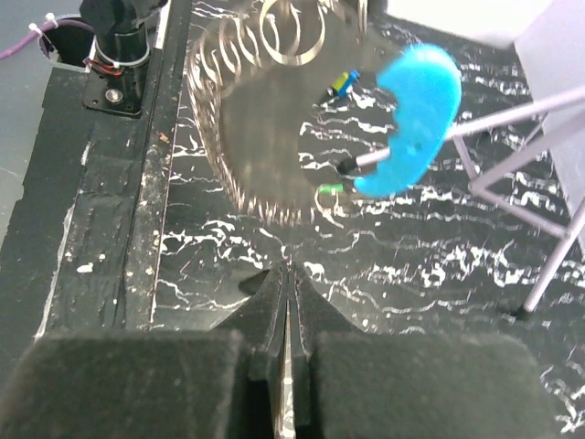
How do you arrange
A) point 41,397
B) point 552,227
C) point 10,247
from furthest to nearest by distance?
point 552,227 > point 10,247 > point 41,397

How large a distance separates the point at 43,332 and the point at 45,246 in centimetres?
9.0

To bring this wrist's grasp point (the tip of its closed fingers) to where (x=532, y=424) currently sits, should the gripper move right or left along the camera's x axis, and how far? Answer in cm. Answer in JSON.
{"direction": "right", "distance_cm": 2.0}

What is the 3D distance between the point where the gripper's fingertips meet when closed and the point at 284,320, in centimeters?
6.2

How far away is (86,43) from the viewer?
1.607 ft

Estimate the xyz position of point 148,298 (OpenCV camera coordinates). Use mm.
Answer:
(-159, 83, 394)

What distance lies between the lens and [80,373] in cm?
3.1

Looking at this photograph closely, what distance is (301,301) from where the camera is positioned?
0.323ft

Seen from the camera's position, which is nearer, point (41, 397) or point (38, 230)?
point (41, 397)

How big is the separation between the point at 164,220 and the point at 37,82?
0.239m

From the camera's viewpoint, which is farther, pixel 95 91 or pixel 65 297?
pixel 95 91

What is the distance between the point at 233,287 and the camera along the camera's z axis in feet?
1.392

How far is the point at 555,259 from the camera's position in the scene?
460 millimetres

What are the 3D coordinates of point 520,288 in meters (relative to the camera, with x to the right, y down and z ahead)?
(0.357, 0.103, 0.557)

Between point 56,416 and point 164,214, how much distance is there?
425 mm

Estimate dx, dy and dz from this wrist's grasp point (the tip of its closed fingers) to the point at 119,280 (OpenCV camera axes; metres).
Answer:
(-0.190, 0.043, 0.245)

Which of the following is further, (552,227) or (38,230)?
(552,227)

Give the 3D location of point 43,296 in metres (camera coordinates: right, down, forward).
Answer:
(-0.255, 0.075, 0.362)

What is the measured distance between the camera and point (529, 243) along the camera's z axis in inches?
23.58

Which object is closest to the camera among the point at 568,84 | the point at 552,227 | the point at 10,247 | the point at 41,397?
the point at 41,397

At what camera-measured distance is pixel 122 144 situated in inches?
17.75

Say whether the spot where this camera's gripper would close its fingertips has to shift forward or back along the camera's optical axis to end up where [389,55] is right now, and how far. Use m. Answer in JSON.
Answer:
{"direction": "back", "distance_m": 0.024}

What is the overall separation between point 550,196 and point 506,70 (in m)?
0.299

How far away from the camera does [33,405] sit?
0.095 ft

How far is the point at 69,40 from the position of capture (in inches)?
18.91

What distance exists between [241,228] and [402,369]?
43.0 centimetres

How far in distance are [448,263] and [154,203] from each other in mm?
422
